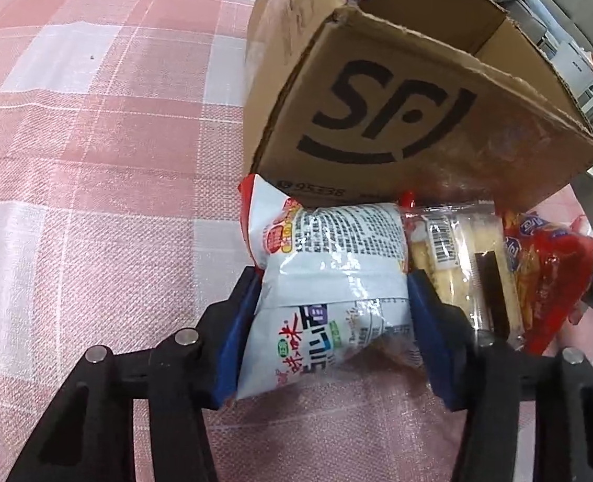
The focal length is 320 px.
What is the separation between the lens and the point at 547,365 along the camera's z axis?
6.1 centimetres

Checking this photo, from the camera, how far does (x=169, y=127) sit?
18.0cm

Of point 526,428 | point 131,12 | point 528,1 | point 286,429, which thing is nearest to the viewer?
point 286,429

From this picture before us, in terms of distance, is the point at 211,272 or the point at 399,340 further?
the point at 211,272

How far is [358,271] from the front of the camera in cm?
10.3

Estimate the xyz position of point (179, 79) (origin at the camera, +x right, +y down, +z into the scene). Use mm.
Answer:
(-88, -111, 198)

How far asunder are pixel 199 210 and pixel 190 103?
0.266ft

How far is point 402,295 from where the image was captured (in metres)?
0.10

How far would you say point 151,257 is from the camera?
0.482 ft

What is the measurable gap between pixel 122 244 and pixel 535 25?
100.71 inches

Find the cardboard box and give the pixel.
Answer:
(396,115)

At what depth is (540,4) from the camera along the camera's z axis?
1509 mm

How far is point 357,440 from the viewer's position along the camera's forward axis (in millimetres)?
140

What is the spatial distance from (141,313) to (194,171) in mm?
84

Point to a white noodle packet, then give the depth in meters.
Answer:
(328, 277), 0.100 meters

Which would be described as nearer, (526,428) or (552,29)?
(526,428)

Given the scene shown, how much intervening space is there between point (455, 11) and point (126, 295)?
1.077ft

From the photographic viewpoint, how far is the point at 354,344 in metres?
0.10

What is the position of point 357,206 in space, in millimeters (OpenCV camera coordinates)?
(24, -13, 123)
